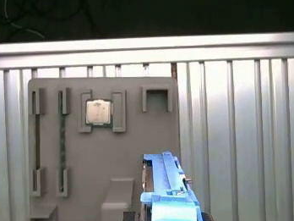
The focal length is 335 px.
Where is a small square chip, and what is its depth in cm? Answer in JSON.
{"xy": [100, 112], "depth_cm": 45.6}
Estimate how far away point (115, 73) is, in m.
0.478
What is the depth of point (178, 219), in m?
0.122
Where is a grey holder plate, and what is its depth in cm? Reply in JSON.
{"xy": [74, 170], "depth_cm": 46.6}
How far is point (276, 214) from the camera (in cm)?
48.0
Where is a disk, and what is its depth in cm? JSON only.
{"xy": [170, 186], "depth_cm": 15.5}
